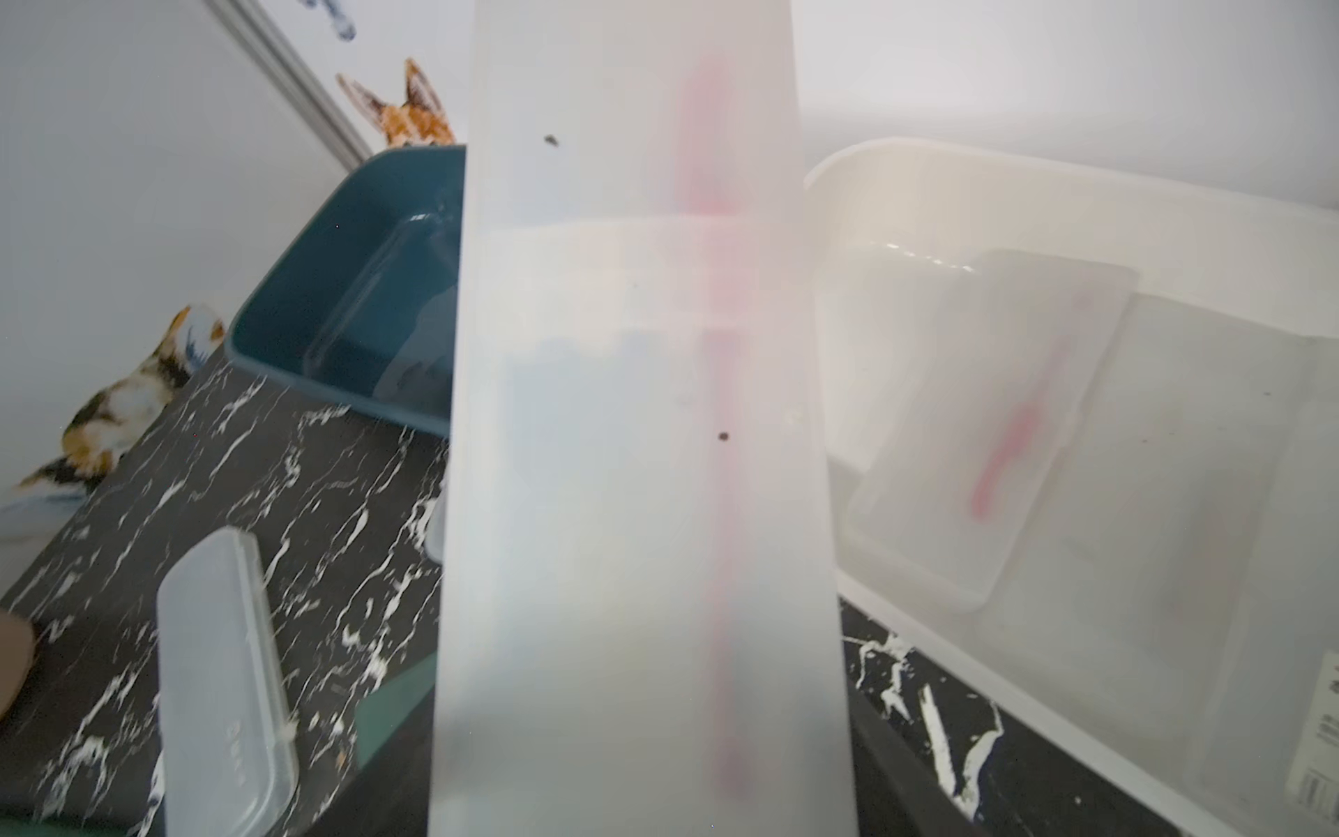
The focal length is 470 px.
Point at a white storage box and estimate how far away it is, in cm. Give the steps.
Position in the image: (1151, 635)
Edges: (1072, 166), (1072, 753)
Apparent size = 753 - 166 = 587 px
Real size: about 26.0 cm
Distance from the camera = focal length * real size / apparent size = 470 * 26.0 / 587 = 20.8 cm
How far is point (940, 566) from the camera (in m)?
0.232
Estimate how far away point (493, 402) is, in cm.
7.9
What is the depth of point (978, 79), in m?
0.280
